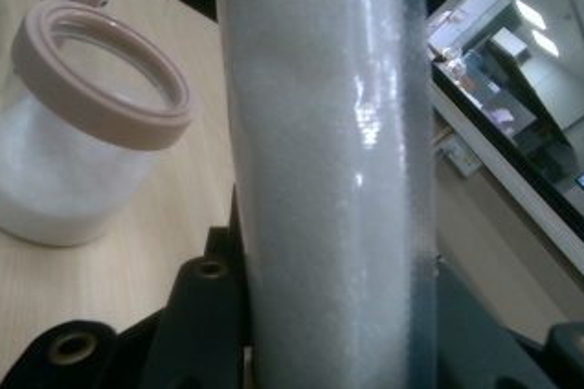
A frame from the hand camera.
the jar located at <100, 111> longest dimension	115 mm.
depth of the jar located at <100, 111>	150 mm.
